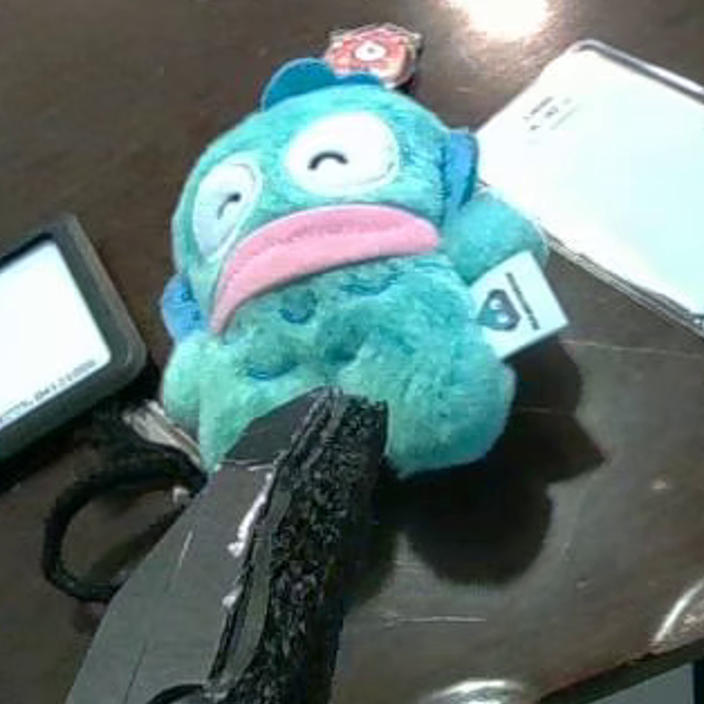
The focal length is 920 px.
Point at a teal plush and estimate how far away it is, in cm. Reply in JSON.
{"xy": [339, 276], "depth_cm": 17.5}
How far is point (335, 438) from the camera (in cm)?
9.8
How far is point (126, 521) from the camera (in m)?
0.205
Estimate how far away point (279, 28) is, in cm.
29.3
